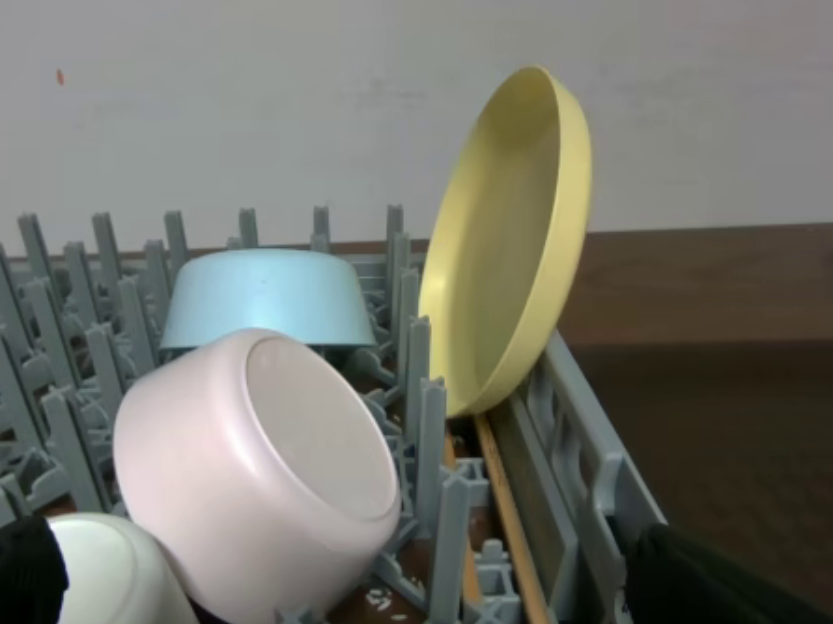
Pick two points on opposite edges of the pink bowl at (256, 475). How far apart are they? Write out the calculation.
Real size: about 10.0 cm
Opposite edges: (174, 363), (346, 591)
Size in pixels = sqrt((346 - 174)^2 + (591 - 363)^2) = 286 px
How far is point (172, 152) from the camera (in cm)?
56.4
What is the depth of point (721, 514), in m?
0.302
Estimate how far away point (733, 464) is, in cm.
33.2
